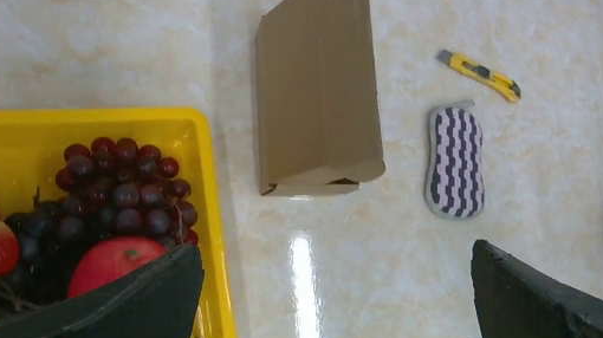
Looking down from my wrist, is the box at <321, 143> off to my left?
Yes
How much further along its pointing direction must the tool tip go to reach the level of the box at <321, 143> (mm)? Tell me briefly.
Estimated 200 mm.
